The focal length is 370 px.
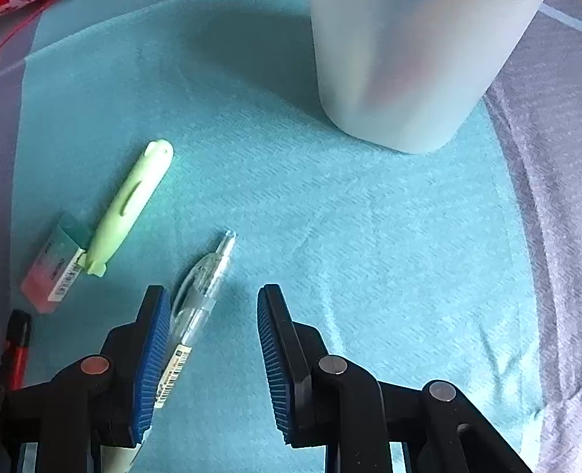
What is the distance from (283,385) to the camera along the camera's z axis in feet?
0.28

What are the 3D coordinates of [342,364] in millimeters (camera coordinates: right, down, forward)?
(14, 32, 89)

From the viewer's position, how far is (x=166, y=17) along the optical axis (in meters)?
0.17

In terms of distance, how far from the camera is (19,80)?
17.6 cm

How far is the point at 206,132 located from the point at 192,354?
0.10 meters

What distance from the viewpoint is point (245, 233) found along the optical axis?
0.15 metres

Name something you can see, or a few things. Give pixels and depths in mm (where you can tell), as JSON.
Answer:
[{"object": "light green highlighter", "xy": [129, 210], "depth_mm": 143}, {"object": "green-grip clear pen", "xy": [201, 300]}, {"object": "pink-green eraser", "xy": [54, 270], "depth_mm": 142}, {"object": "frosted cup", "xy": [417, 42], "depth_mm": 82}]

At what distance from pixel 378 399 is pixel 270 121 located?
0.400 feet

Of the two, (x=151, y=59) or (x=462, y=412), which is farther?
(x=151, y=59)

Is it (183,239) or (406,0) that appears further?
(183,239)

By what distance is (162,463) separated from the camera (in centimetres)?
13.2

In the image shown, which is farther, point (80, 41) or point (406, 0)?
point (80, 41)

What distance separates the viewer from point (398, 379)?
13.4 centimetres

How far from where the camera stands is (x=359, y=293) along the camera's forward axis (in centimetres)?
14.2

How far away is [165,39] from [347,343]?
17.3 centimetres

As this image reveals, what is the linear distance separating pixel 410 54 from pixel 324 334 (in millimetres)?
101

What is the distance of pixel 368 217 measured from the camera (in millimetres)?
147

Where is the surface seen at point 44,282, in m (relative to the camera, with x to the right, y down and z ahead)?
(-0.111, 0.024, 0.142)
